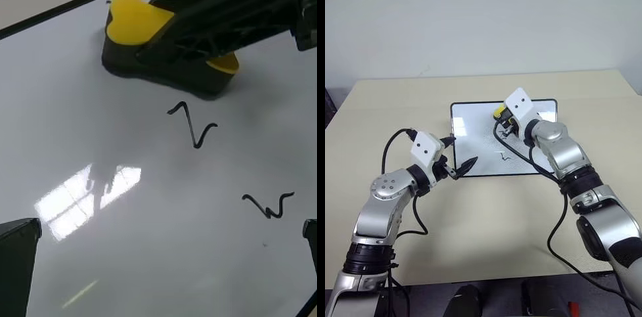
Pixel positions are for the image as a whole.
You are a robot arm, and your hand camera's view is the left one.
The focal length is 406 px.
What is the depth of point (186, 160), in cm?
19.5
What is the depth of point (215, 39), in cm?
17.5
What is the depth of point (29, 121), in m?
0.172
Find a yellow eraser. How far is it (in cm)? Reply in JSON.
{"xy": [143, 32], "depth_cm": 18.5}
